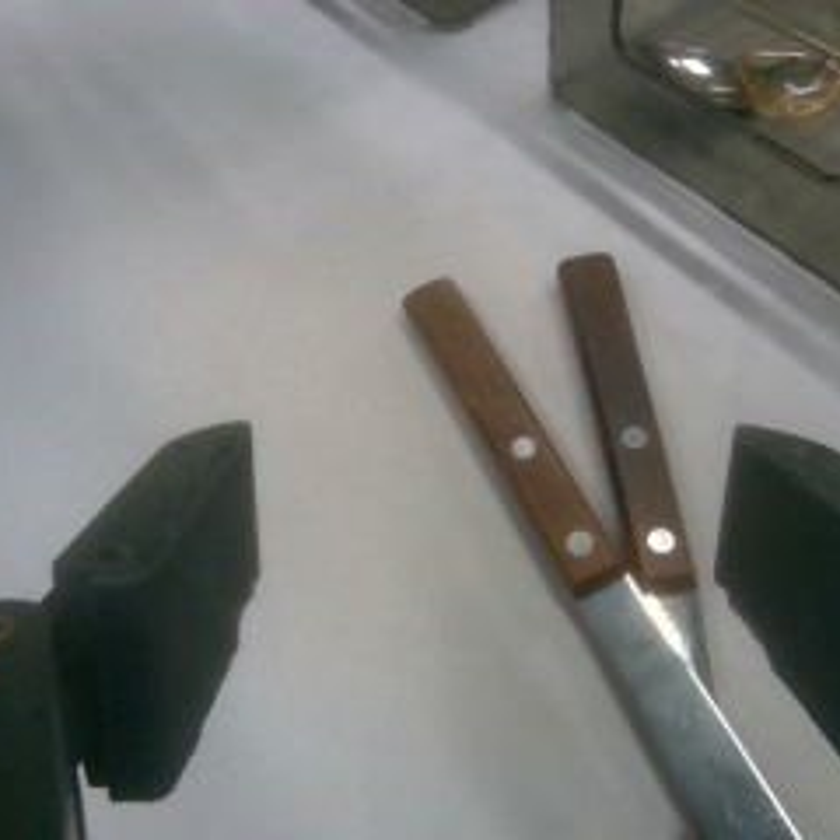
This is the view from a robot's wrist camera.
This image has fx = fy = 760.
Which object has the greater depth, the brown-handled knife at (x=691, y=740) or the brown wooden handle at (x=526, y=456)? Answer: The brown wooden handle, by depth.
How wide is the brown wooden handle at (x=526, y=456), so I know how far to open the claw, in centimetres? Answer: 1.4 centimetres, roughly.
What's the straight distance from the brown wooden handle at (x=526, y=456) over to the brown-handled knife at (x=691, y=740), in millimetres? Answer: Roughly 70 millimetres in a straight line.
